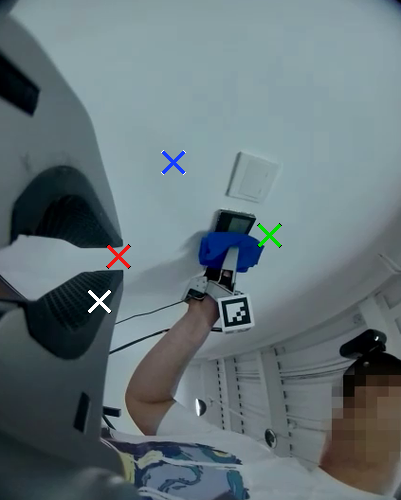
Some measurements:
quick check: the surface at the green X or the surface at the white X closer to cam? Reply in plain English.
When the surface at the green X and the surface at the white X are compared by distance to the camera, the closer is the surface at the white X.
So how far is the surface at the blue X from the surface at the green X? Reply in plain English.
The vector from the surface at the blue X to the surface at the green X has a length of 30.7 cm.
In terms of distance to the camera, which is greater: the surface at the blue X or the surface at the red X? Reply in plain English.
Measured from the camera, the farther of the surface at the blue X and the surface at the red X is the surface at the red X.
